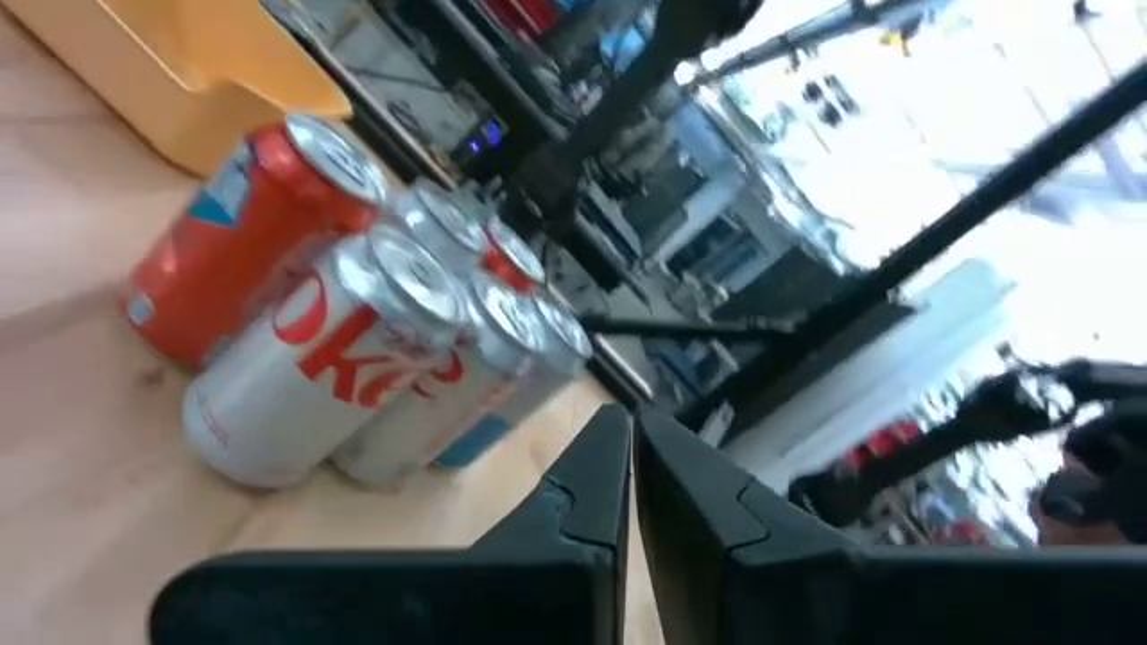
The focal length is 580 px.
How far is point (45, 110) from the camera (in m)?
0.308
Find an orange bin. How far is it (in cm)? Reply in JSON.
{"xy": [192, 63], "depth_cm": 44.7}
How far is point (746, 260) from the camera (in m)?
4.079
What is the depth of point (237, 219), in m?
0.233
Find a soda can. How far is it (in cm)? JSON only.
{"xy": [361, 330], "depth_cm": 21.6}
